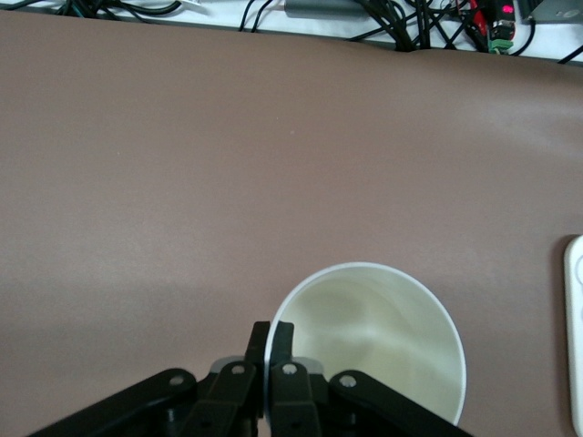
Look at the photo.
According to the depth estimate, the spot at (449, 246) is 36.8 centimetres from the camera.
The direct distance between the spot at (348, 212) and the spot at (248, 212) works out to 10.2 centimetres.
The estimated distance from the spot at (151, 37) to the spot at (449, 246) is 38.4 centimetres.
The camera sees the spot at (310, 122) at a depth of 37.4 centimetres.
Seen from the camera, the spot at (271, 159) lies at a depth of 36.4 centimetres.
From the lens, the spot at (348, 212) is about 36.3 centimetres away.
